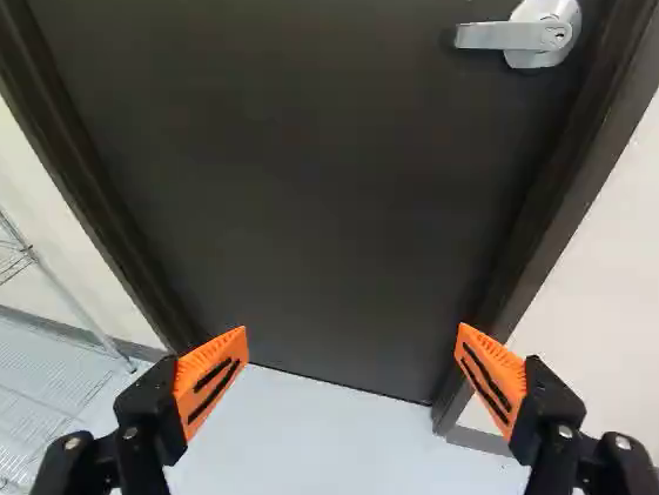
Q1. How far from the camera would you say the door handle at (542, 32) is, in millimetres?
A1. 317 mm

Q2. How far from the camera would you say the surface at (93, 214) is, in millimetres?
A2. 628 mm

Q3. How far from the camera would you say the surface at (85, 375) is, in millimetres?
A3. 1056 mm

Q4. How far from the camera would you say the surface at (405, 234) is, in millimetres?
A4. 537 mm

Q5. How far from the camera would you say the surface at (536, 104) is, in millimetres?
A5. 371 mm

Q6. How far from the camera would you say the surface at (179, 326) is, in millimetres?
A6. 921 mm

